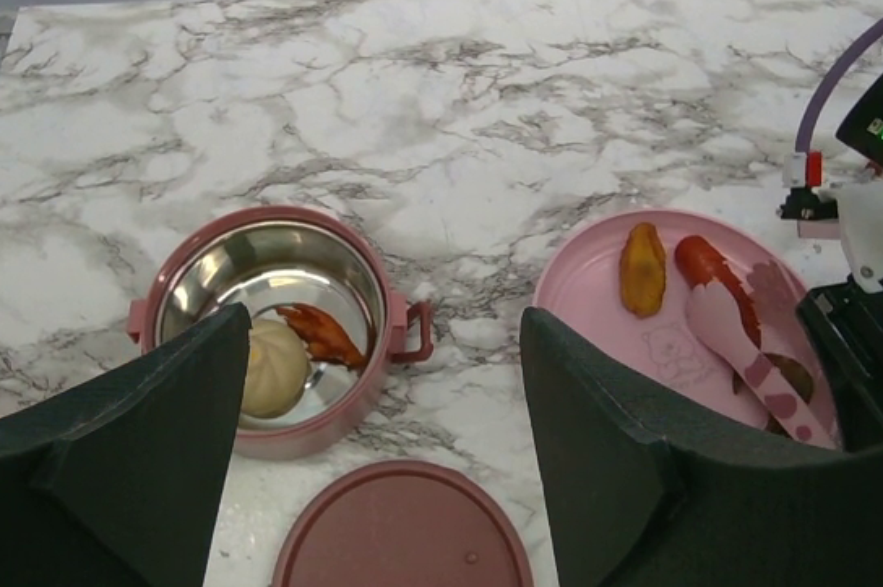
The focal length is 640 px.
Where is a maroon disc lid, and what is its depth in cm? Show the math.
Position in the image: (401, 542)
Edge pixels: (286, 541), (520, 541)
Apparent size = 520 − 286 = 234 px
True size ≈ 13.3 cm
Distance from the camera = focal length × true size / apparent size = 640 × 13.3 / 234 = 36.4 cm
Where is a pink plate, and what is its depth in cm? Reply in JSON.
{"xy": [578, 289], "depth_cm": 45.2}
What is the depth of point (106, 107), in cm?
52.3
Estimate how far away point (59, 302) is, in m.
0.44
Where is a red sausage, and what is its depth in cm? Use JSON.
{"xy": [702, 265], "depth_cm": 43.4}
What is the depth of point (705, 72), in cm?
55.6
